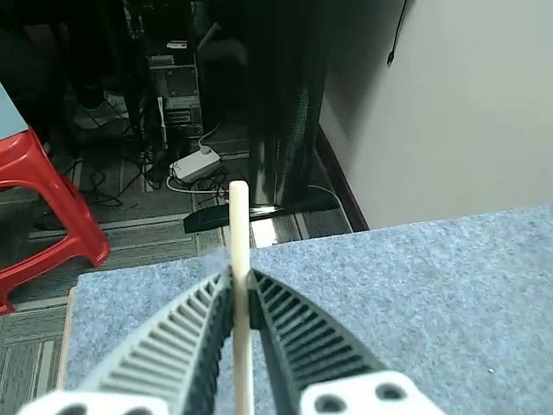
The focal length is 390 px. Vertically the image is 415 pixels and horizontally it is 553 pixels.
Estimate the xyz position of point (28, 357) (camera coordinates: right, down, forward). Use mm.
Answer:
(-589, 351, 929)

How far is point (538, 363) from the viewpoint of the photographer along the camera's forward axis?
0.911 ft

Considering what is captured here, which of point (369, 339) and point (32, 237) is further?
point (32, 237)

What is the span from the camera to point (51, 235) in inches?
44.20

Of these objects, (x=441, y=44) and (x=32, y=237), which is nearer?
(x=441, y=44)

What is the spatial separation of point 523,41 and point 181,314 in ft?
2.282

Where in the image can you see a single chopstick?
(239, 225)

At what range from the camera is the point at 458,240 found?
0.336 m

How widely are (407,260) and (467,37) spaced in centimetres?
56.2

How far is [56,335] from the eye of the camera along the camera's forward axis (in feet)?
3.157

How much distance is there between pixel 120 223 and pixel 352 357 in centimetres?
119.0

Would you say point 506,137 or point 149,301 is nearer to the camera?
point 149,301

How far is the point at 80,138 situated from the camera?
1380mm

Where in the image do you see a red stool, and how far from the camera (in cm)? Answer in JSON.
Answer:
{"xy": [79, 226], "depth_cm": 93.8}

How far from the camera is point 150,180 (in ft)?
4.203

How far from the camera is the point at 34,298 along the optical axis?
1015 millimetres

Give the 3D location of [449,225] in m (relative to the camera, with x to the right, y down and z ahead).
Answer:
(0.154, 0.013, 0.346)

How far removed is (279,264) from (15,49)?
804 millimetres

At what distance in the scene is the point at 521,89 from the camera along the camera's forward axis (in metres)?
0.610
